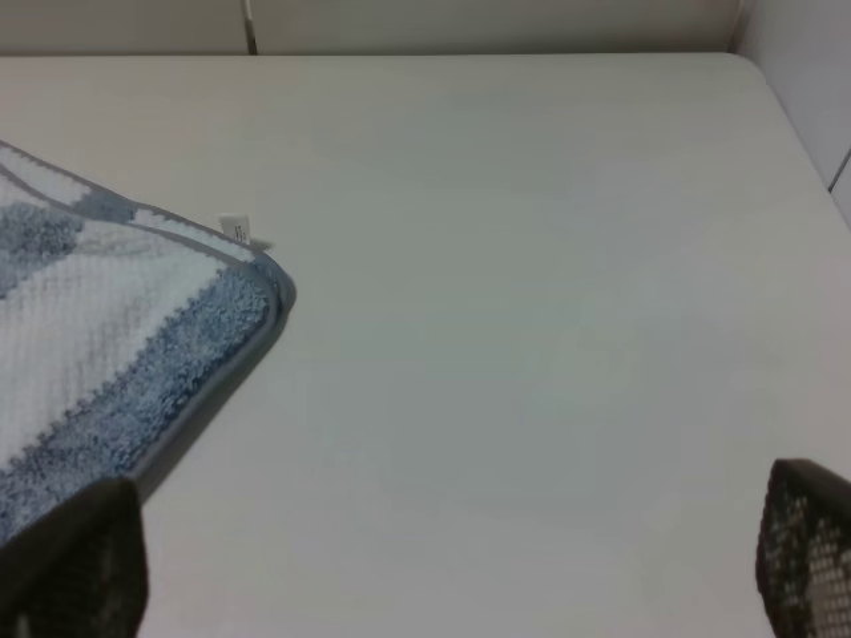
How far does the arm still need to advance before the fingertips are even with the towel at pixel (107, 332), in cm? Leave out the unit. 32.1
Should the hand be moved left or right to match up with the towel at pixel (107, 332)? left
